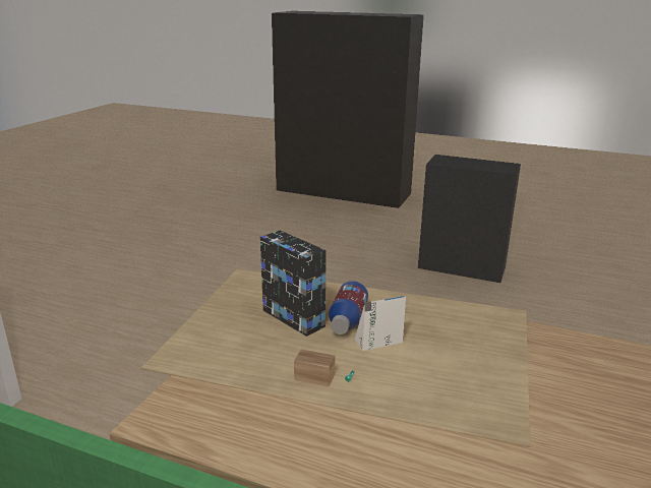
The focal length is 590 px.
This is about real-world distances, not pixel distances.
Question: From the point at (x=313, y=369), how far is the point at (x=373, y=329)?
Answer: Around 0.136 m

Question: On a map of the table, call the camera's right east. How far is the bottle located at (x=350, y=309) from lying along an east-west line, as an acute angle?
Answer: Around 75 degrees

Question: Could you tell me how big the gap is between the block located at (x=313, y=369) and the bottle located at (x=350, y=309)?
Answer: Around 0.092 m

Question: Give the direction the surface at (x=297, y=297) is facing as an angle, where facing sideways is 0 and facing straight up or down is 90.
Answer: Around 0 degrees

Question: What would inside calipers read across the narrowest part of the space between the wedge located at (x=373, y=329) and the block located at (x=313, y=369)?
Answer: Around 0.081 m

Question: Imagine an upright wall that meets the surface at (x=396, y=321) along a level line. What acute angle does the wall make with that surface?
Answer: Around 0 degrees

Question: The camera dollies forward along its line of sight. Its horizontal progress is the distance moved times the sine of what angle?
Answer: Around 66 degrees

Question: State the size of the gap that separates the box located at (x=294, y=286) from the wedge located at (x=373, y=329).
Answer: Around 0.062 m

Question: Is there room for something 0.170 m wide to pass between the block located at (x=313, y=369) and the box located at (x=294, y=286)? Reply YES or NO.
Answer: NO

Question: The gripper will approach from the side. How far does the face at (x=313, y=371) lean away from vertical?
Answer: Around 0 degrees

